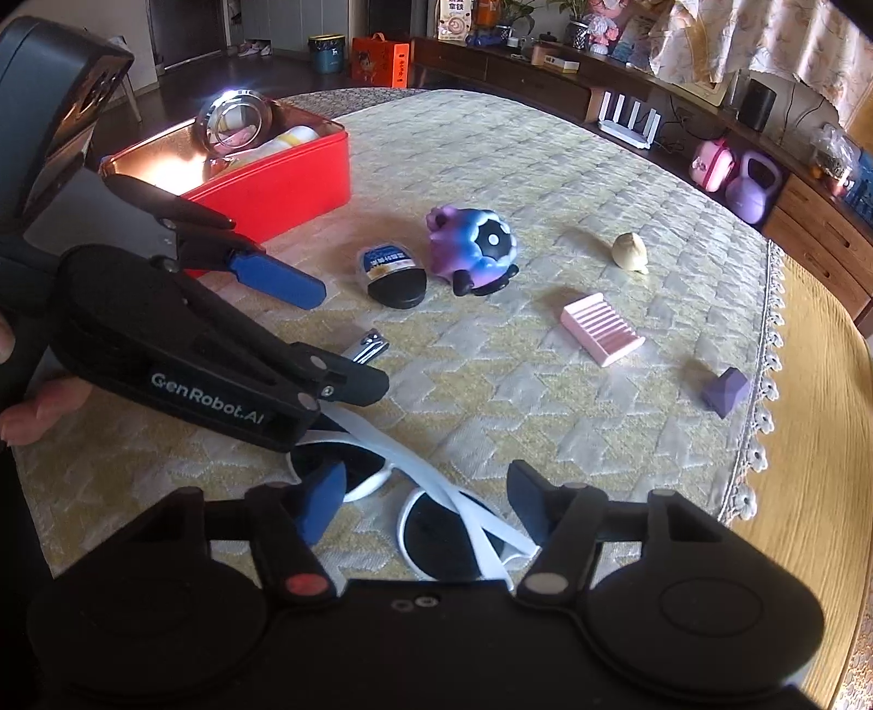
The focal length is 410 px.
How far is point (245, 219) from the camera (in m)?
0.245
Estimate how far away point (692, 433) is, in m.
0.197
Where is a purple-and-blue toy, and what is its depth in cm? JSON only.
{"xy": [474, 247], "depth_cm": 21.2}
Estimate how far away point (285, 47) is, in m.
2.681
